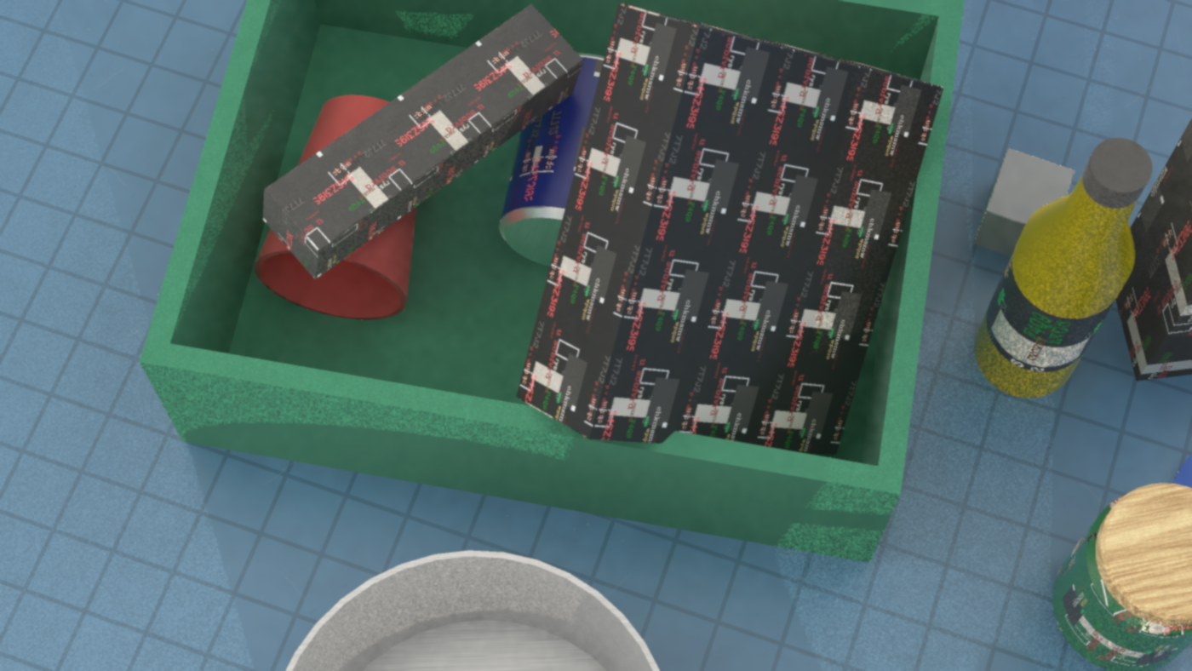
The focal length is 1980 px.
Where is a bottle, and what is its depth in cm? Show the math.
Pixel: (1063, 276)
Opposite edges: (1018, 241), (1119, 291)
Size in the image = √((1119 − 1018)² + (291 − 241)²) = 113 px
True size ≈ 5.8 cm
Distance = focal length × true size ÷ size in the image = 1980 × 5.8 ÷ 113 = 101.6 cm
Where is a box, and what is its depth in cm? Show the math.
Pixel: (421, 140)
Opposite edges: (281, 240), (562, 37)
Size in the image = √((562 − 281)² + (240 − 37)²) = 347 px
True size ≈ 19.6 cm
Distance = focal length × true size ÷ size in the image = 1980 × 19.6 ÷ 347 = 111.8 cm
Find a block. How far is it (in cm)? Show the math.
Pixel: (1019, 197)
Opposite edges: (1007, 255), (1041, 158)
Size in the image = √((1041 − 1007)² + (255 − 158)²) = 103 px
True size ≈ 6.1 cm
Distance = focal length × true size ÷ size in the image = 1980 × 6.1 ÷ 103 = 117.3 cm
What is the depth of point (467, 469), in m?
1.098
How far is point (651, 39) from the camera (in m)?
0.976
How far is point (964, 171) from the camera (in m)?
1.218
